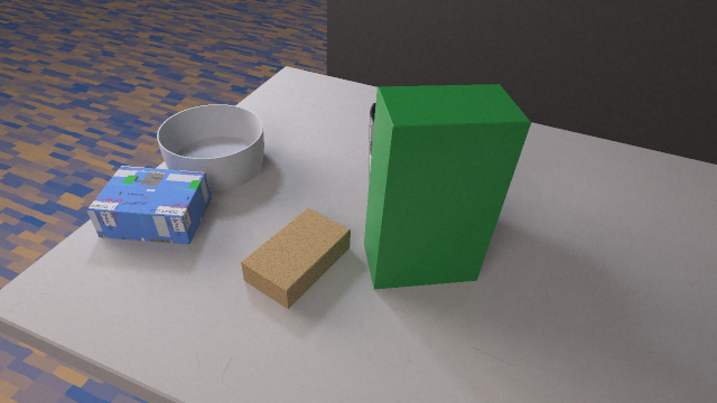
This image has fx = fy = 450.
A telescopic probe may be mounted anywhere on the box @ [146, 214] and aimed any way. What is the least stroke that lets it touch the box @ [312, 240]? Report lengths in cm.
Around 7 cm
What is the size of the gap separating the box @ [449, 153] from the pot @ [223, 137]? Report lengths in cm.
Around 15 cm
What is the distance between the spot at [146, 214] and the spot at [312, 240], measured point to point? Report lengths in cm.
Around 15 cm
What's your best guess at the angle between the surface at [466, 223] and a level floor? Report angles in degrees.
Around 90°
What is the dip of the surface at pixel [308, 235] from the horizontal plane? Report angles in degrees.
Around 0°
